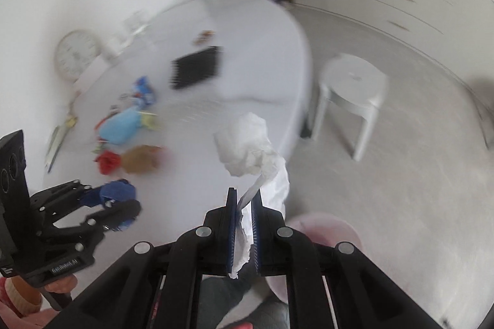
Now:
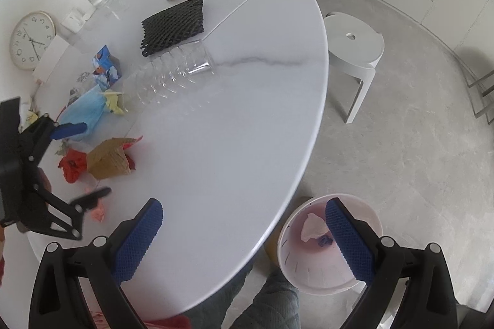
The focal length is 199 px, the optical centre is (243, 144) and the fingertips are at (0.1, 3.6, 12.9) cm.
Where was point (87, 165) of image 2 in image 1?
[120, 163]
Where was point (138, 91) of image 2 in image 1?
[166, 115]
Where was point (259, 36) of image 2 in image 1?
[257, 81]
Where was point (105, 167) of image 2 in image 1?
[136, 164]
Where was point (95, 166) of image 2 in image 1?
[128, 163]
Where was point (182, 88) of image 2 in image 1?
[198, 116]
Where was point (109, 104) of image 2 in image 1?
[143, 121]
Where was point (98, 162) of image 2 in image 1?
[131, 160]
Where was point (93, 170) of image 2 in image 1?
[125, 165]
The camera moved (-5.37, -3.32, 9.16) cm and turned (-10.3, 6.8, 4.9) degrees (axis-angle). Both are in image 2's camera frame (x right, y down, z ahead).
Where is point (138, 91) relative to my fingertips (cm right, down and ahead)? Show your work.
Match in image 1: (166, 115)
Lens distortion: too large to triangulate
Depth: about 28.5 cm
Right of the camera: about -17.2 cm
Down from the camera: about -8.8 cm
From the fingertips = (right, down, depth) - fingertips = (-17.2, -8.8, 28.5) - (0.1, 3.6, 12.9) = (-17.3, -12.4, 15.6) cm
Is that point where the fingertips would close? no
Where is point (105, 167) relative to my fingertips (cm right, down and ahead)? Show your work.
Match in image 1: (136, 164)
Lens distortion: large, but it mostly cancels out here
With the camera's turn undone = (136, 164) rotated by (10.3, -6.8, -4.9) degrees = (105, 139)
Shift in y = 139 - 167 = -28 px
Pixels from centre = 139 - 144 = -5 px
Depth = (focal length * move down - pixels from centre * move ahead) / shift = (199 * (-3.32) - (-5) * 9.16) / (-28) = (-660.68 - (-45.8)) / (-28) = -614.88 / (-28) = 22.0 cm
Right of the camera: about -18.5 cm
Down from the camera: about 3.1 cm
From the fingertips = (right, down, depth) - fingertips = (-18.5, 3.1, 22.0) - (0.1, 3.6, 12.9) = (-18.6, -0.5, 9.1) cm
Is that point where the fingertips would close? no
